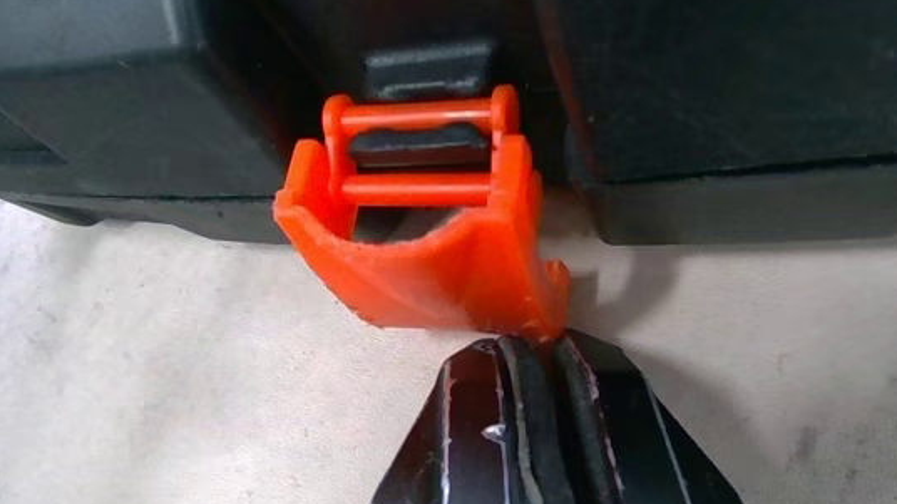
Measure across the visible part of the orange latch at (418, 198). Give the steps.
Real size ≈ 2.8 cm
Opposite edges: (413, 104), (426, 327)
Apparent size = √((426 - 413)² + (327 - 104)²) = 223 px
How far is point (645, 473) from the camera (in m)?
0.064
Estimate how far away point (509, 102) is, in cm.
7.1
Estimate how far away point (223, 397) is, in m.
0.116
